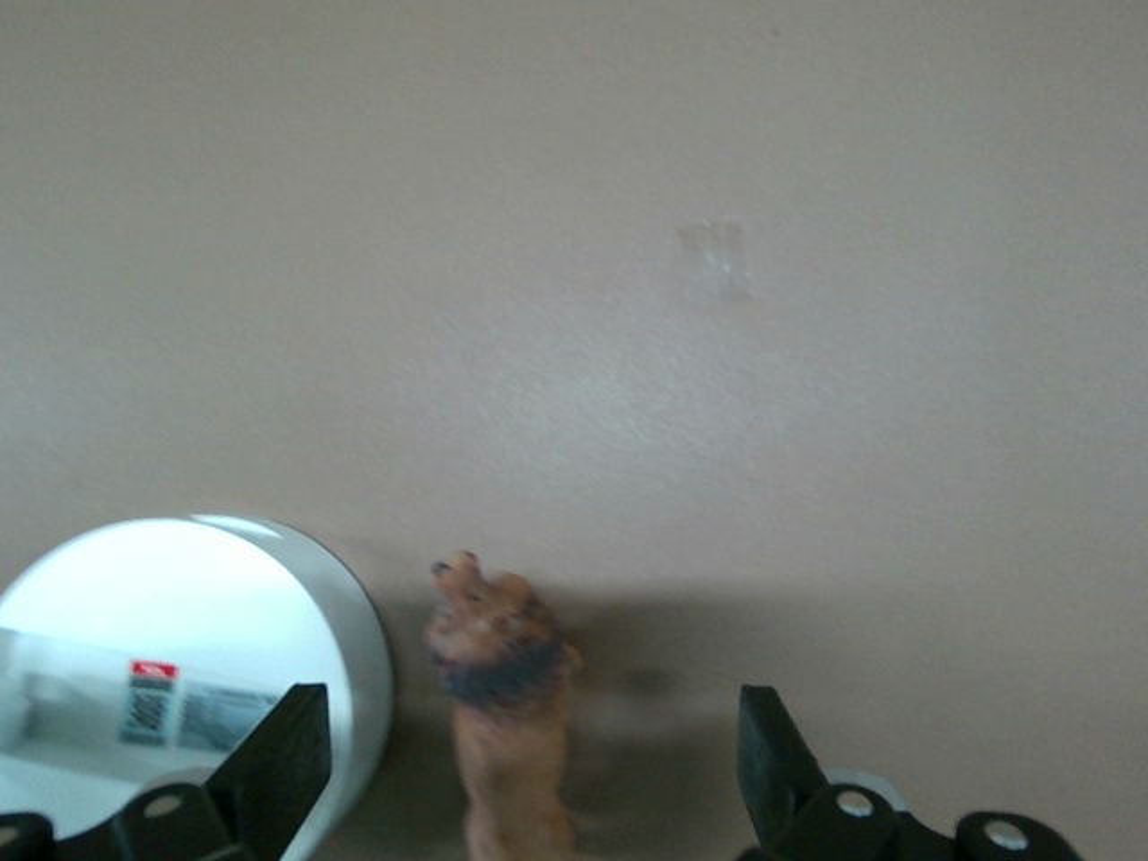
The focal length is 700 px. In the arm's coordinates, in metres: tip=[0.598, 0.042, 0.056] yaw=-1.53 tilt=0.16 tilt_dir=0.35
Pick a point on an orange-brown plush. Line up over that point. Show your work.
Orange-brown plush: at (504, 662)
Spot straight below the gripper: (539, 693)
Error right in the picture ~ -0.007 m
Error up in the picture ~ 0.009 m
Picture right, in the arm's axes = (cos(yaw), sin(yaw)) = (cos(-1.53), sin(-1.53)) = (0.041, -0.999)
Picture up, in the arm's axes = (-sin(yaw), cos(yaw)) = (0.999, 0.041)
Move = error right * picture right + error up * picture up = -0.007 * (0.041, -0.999) + 0.009 * (0.999, 0.041) = (0.009, 0.007) m
Target = tip + move = (0.598, 0.042) + (0.009, 0.007) = (0.607, 0.049) m
Distance to move = sqrt(0.009**2 + 0.007**2) = 0.011 m
Lined up before moving (within 0.02 m)? 0.011 < 0.02, so yes
